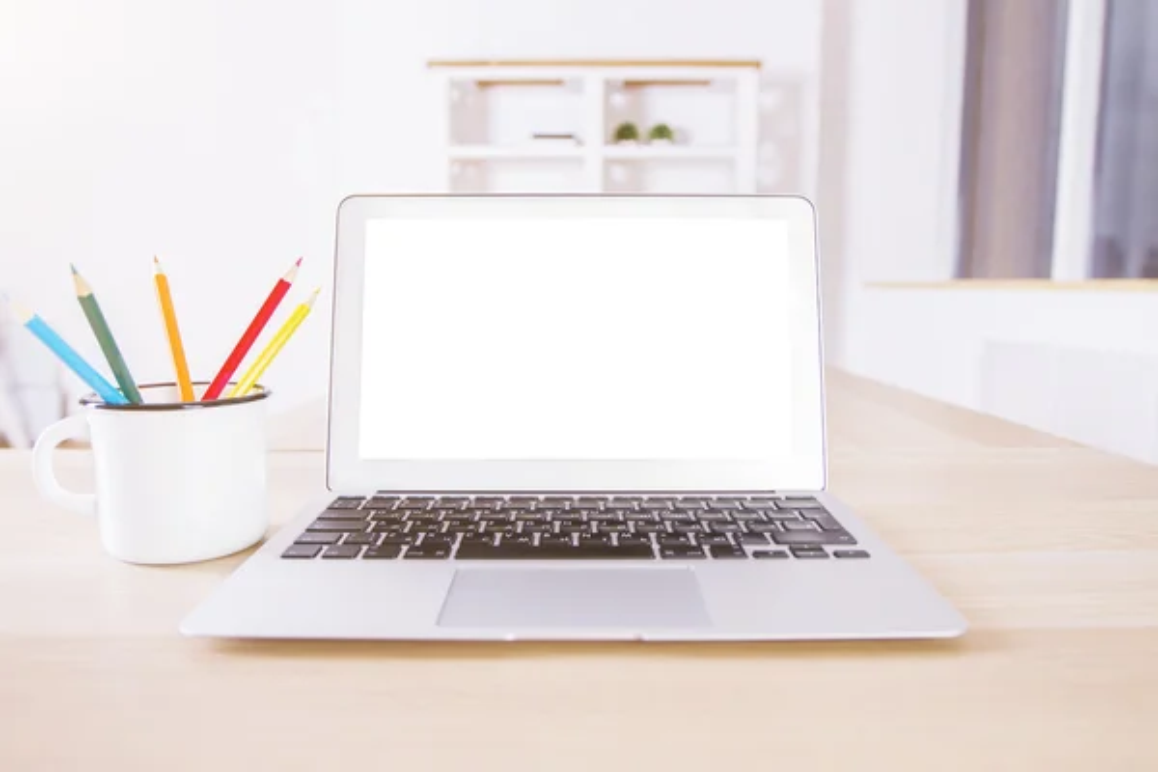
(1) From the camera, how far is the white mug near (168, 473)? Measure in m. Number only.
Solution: 0.643
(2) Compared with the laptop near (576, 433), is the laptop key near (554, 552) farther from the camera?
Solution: No.
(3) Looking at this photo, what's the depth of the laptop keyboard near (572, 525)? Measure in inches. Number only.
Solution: 26.6
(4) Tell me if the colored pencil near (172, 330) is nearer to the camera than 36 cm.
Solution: No.
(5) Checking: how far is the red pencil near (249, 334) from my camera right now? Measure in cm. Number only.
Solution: 71.1
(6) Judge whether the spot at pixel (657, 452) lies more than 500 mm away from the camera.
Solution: Yes.
